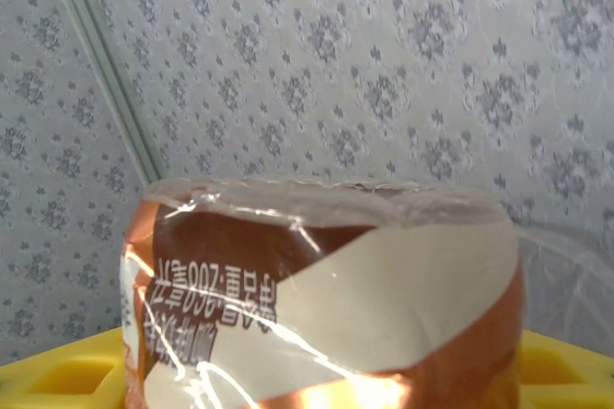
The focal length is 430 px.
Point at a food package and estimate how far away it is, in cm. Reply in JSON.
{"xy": [288, 305], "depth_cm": 5.3}
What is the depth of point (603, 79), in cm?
32.0
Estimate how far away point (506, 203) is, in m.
0.419
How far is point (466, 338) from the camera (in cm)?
5.2
